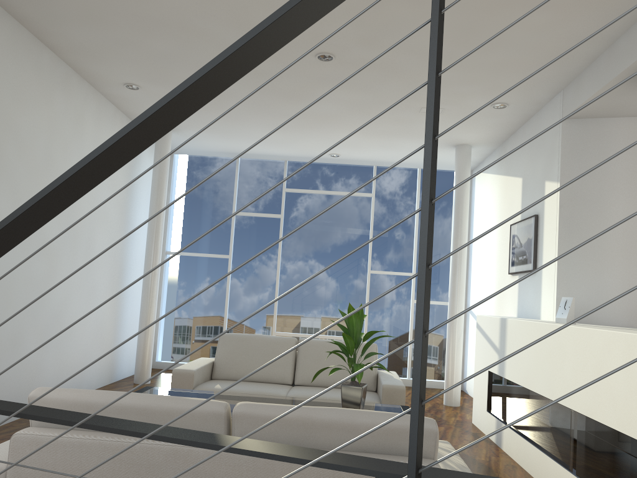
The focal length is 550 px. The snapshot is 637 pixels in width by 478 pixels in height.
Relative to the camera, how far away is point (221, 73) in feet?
2.11

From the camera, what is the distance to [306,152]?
5817 mm

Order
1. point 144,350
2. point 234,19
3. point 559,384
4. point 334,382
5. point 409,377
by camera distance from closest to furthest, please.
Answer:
point 559,384, point 234,19, point 334,382, point 144,350, point 409,377

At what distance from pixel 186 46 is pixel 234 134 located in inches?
73.1

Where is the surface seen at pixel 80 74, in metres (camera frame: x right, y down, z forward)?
(-1.74, -1.31, 4.04)

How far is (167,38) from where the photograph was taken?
3.36m

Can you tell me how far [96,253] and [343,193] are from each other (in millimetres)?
2764

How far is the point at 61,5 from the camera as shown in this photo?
3.04 m

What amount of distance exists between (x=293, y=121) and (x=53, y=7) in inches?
84.3

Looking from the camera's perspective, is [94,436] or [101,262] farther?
[101,262]

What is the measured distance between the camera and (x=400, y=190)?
6197 millimetres

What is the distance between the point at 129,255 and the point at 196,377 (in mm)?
1878

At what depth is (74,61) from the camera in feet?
12.5

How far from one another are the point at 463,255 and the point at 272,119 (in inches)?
83.3

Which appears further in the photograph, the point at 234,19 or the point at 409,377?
the point at 409,377

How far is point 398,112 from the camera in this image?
4.39 meters

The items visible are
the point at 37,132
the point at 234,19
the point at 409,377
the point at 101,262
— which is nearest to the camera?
the point at 234,19

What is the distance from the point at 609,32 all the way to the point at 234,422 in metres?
2.77

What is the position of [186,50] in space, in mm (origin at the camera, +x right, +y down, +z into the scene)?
(-838, -1288, 3495)

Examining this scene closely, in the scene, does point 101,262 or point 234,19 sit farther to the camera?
point 101,262

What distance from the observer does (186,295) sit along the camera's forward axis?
243 inches

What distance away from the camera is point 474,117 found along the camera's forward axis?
14.4 ft

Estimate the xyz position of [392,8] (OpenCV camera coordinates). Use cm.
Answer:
(38, -126, 284)
